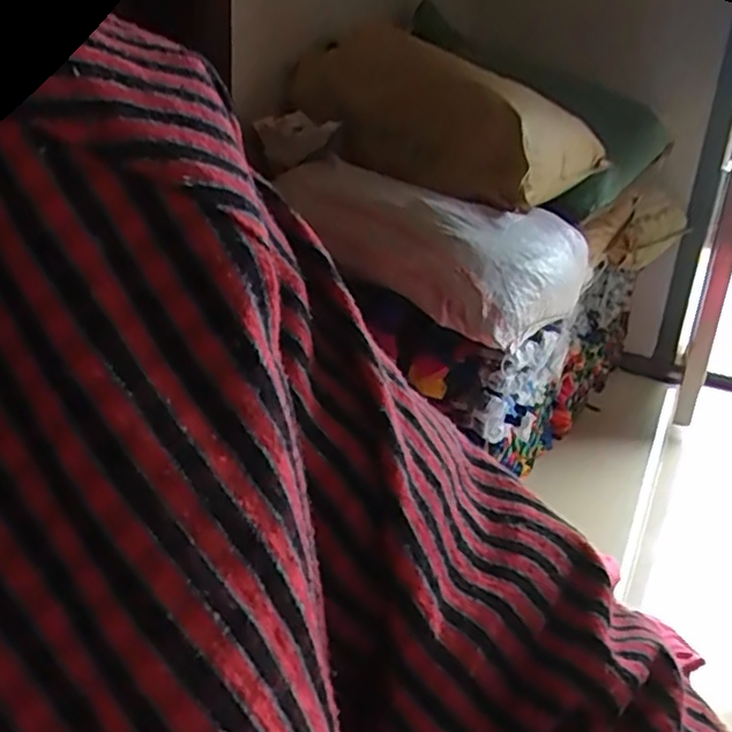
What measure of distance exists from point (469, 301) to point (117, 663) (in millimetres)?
1000

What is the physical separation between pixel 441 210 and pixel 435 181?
0.458 ft

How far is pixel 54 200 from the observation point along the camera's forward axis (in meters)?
0.152

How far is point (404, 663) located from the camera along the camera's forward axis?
0.213 m

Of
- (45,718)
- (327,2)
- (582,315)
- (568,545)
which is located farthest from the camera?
(582,315)

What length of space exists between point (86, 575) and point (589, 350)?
1700 millimetres

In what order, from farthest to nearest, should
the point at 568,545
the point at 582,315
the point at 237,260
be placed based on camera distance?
1. the point at 582,315
2. the point at 568,545
3. the point at 237,260

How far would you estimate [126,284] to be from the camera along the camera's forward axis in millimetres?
153

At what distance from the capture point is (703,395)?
7.018 ft

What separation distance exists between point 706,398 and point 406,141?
1.338m

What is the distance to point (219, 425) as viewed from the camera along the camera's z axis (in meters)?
0.154

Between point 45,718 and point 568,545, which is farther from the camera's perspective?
point 568,545

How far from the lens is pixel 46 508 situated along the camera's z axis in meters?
0.143

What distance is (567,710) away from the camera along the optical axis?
228mm

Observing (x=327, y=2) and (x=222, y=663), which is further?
(x=327, y=2)

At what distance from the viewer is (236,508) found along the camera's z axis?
0.150m

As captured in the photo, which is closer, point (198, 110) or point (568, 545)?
point (198, 110)

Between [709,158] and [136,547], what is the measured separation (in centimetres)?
151.6

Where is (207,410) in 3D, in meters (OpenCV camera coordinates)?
(-0.034, 0.010, 0.153)

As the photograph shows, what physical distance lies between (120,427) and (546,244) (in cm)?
114.2

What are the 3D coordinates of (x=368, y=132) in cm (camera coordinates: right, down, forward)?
(0.6, -46.9, 142.3)

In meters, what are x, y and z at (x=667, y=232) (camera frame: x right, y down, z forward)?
(0.760, -0.336, 1.786)

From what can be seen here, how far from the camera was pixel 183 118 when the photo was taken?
173mm
